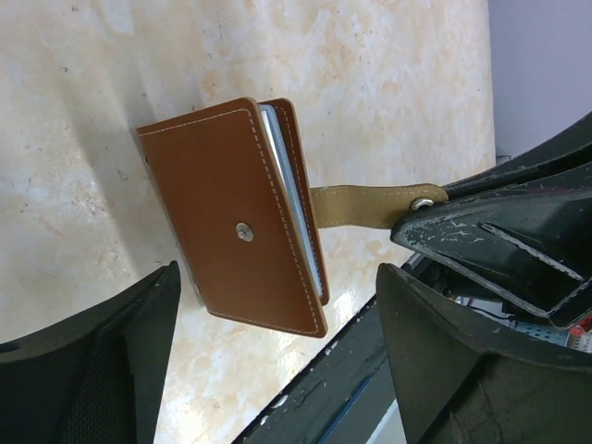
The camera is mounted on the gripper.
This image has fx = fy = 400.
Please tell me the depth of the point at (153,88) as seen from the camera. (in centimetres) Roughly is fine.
Approximately 19 centimetres
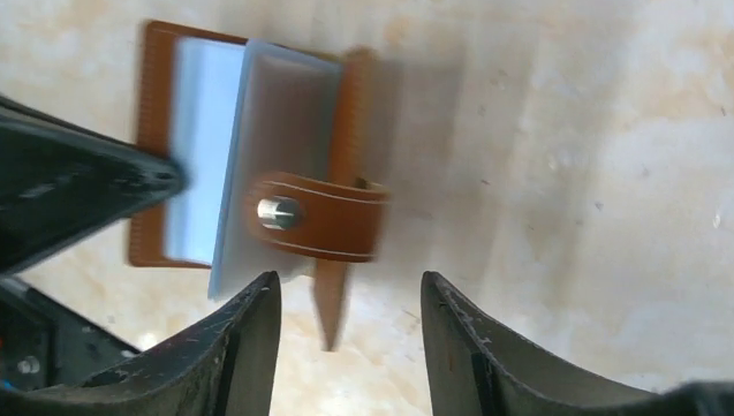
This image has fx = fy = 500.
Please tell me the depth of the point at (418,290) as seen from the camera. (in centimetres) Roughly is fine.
Approximately 22 centimetres
